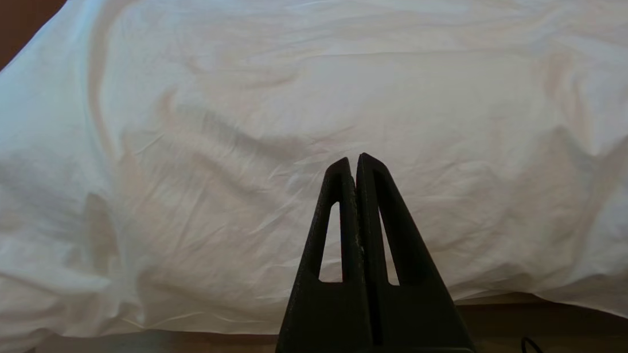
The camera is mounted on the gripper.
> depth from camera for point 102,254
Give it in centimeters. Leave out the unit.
38.8
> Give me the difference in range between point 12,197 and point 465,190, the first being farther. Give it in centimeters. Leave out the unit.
5.1
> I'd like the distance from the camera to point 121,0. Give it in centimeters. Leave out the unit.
53.8
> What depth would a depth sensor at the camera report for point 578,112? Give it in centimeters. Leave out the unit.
33.9
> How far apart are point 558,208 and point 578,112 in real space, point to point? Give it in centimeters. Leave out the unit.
9.1
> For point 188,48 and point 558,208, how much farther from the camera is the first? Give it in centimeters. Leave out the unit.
9.7
